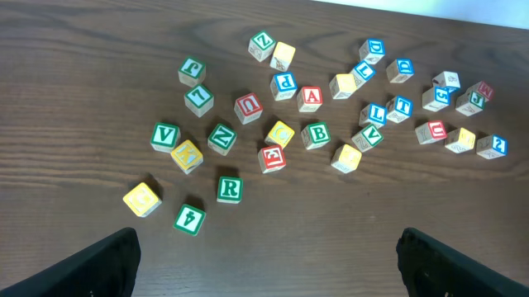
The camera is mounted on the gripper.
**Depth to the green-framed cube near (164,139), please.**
34.5 centimetres.

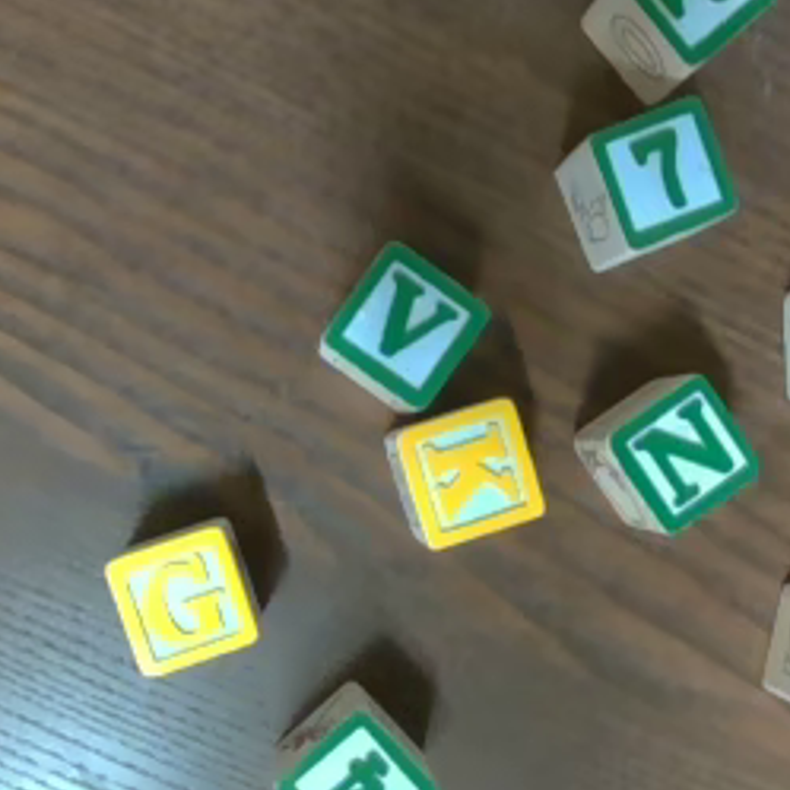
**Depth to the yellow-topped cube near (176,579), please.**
24.7 centimetres.

